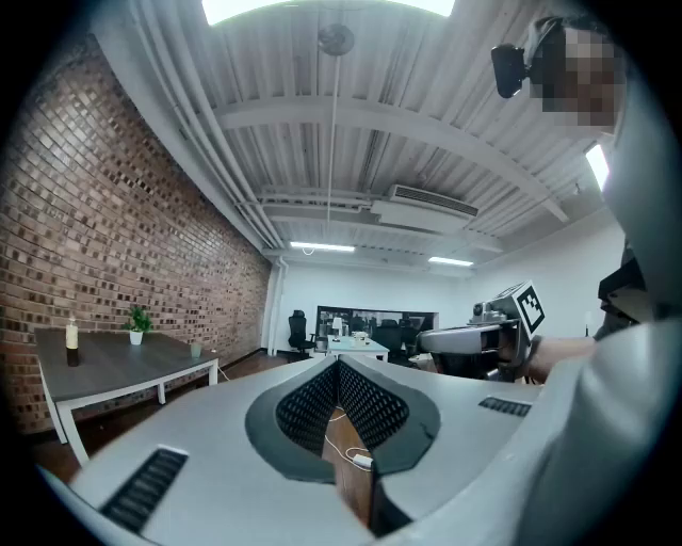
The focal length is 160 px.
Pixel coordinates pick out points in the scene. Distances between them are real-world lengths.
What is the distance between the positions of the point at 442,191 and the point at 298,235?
2956 millimetres

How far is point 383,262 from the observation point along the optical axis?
3780 millimetres

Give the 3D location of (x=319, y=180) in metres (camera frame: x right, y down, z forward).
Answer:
(-0.295, -1.283, 2.061)

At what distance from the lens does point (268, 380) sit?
0.207ft

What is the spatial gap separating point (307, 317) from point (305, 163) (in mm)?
3326

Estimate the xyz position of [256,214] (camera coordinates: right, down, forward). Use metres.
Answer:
(-1.299, -0.892, 2.249)

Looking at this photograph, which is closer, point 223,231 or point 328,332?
point 223,231

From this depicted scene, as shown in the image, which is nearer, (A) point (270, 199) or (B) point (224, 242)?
(B) point (224, 242)

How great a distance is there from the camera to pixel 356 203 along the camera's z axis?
6.769ft

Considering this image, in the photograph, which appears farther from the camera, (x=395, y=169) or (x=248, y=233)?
(x=248, y=233)

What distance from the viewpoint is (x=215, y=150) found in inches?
45.20

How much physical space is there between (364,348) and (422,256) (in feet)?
9.93

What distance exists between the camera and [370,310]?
4294mm

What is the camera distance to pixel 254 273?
3185 mm

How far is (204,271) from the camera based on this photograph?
67.09 inches

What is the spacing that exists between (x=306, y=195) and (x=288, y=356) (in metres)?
3.51

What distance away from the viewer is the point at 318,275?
419.0 centimetres
